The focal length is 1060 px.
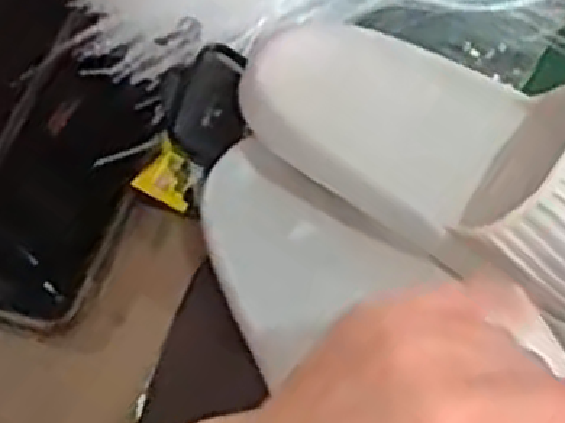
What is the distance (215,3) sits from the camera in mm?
564

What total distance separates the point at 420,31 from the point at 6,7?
239mm

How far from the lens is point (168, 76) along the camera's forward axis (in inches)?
21.45

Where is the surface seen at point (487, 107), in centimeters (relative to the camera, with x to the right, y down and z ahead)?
(9.8, -4.9, 50.4)

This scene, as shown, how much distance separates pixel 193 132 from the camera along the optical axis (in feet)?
1.77

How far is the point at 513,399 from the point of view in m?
0.30

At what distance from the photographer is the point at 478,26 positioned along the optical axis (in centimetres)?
56.9

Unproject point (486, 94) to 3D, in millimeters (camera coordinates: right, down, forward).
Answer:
(97, -56, 506)

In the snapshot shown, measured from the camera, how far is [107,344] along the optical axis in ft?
1.68

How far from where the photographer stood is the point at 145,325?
0.51 metres

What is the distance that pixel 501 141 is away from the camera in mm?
497

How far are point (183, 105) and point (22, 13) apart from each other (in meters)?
0.16

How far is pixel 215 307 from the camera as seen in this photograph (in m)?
0.51

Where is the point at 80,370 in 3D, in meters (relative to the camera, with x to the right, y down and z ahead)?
(-0.095, 0.075, 0.511)
